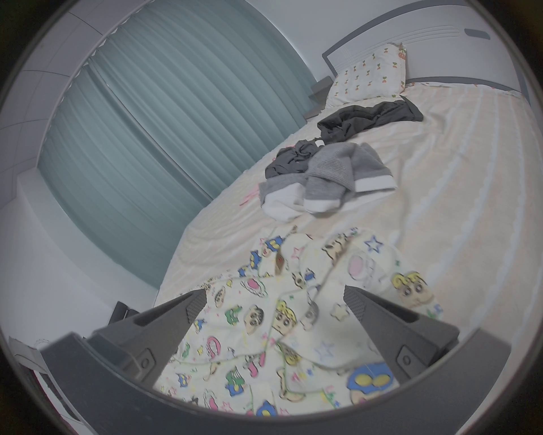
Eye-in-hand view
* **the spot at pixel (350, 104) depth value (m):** 0.704
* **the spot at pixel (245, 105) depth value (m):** 1.150
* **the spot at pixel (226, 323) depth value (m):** 0.244
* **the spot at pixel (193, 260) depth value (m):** 0.581
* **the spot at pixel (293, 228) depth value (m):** 0.315
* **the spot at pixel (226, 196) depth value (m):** 0.989
